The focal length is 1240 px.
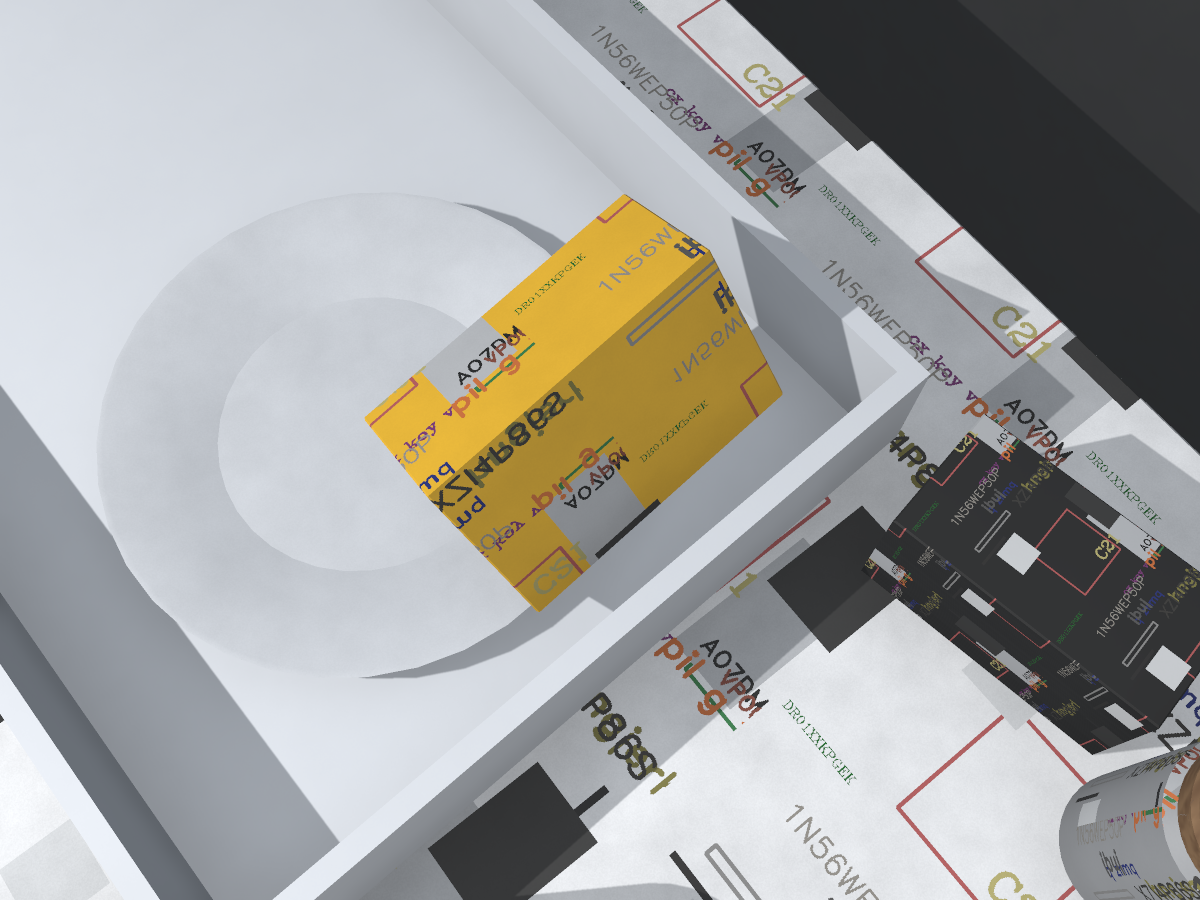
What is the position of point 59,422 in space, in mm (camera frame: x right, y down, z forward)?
(-278, -14, 637)

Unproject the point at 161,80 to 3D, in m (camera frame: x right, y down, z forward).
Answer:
(-0.254, -0.214, 0.715)

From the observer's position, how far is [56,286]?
2.186 feet

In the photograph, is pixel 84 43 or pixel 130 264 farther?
pixel 84 43

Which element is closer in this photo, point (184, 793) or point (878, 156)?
point (184, 793)

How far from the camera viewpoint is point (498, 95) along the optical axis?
0.707 m

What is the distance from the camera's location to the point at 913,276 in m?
0.662

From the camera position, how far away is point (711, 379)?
0.542 m

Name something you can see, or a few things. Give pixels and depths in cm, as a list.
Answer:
- plate (286, 445): 62.5 cm

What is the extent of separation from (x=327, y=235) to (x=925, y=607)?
36.1 centimetres

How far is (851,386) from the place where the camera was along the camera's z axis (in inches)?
23.92

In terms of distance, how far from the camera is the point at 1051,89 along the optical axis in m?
1.063

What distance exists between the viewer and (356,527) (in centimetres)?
60.9

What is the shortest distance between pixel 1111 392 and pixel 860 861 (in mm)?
272

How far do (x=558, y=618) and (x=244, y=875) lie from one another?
182 mm

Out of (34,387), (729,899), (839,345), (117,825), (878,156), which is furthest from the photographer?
(878,156)

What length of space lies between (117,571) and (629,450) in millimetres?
266

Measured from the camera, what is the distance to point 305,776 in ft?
1.866
